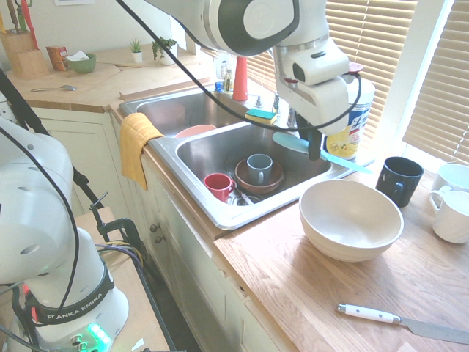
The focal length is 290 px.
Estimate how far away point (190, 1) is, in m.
0.408
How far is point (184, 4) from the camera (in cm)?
40.9
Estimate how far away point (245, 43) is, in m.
0.350
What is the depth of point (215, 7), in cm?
34.3
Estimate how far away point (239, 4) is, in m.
0.325
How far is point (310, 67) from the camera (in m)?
0.384
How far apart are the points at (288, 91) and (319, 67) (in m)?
0.135
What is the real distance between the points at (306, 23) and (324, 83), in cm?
8.1
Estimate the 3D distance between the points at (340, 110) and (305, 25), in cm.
12.3
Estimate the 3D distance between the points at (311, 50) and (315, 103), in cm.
7.3
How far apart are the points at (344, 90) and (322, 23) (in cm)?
9.7
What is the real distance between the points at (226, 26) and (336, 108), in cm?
18.2
